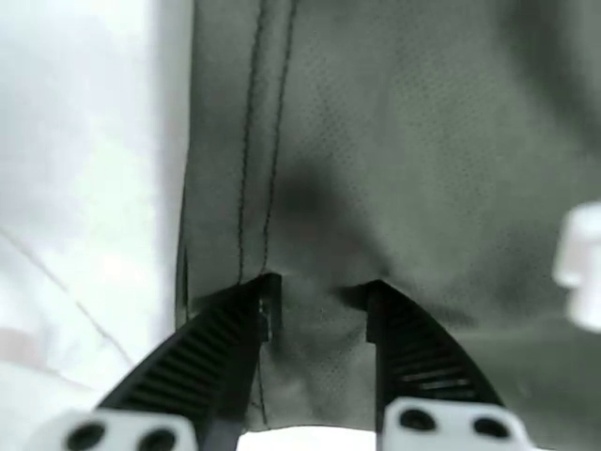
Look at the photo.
Operator: Distance of the stitched hem at (263, 113) from the lens? (in mm) Reply in plain English.
Robot: It's about 97 millimetres away.
Operator: Distance of pixel (150, 288) from the lens? (in mm) Reply in plain English.
Robot: It's about 135 millimetres away.
Operator: Distance of pixel (289, 171) from the lens? (in mm) Reply in plain English.
Robot: It's about 104 millimetres away.
Operator: Distance of pixel (100, 16) from the lens? (in mm) Reply in plain English.
Robot: It's about 91 millimetres away.
